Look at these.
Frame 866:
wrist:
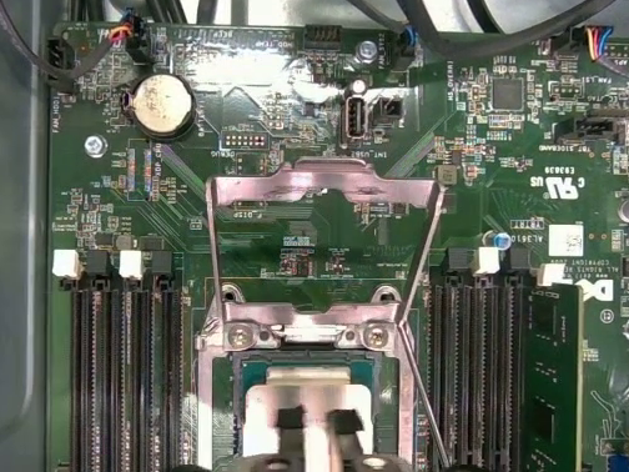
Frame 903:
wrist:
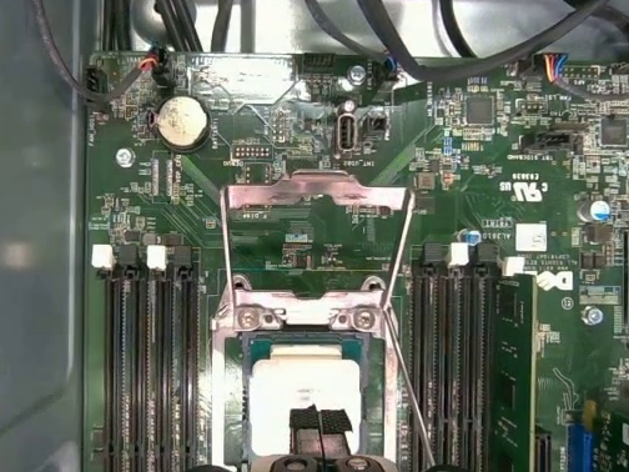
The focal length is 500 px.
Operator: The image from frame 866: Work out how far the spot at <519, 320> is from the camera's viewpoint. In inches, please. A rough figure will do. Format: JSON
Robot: {"answer_in": 7}
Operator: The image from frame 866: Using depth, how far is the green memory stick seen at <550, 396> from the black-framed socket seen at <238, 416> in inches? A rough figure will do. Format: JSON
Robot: {"answer_in": 4}
